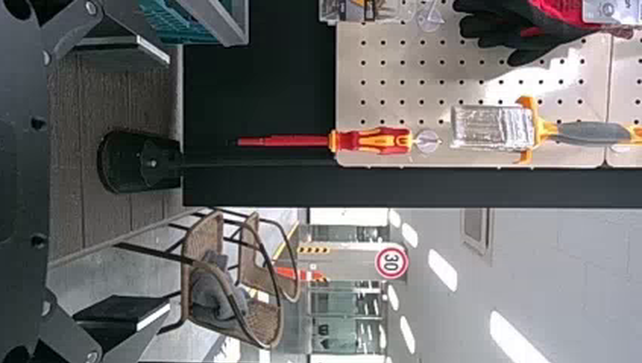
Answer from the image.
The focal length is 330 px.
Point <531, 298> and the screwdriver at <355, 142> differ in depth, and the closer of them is the screwdriver at <355, 142>.
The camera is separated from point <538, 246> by 2.3m.
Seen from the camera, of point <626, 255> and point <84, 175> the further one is point <626, 255>.
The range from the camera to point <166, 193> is 0.5m.
